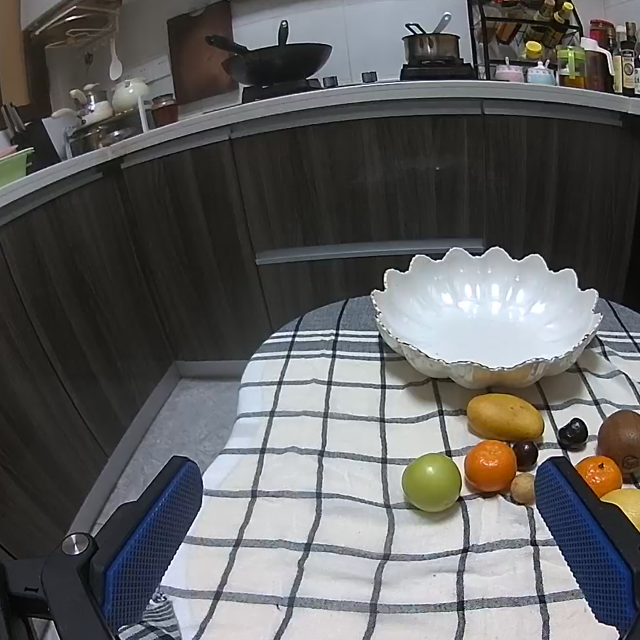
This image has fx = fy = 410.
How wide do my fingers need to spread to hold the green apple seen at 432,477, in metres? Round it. 0.05m
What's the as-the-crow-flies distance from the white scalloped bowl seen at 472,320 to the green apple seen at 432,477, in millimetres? 298mm
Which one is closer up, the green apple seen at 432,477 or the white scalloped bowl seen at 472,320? the green apple
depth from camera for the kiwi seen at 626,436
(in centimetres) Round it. 29cm
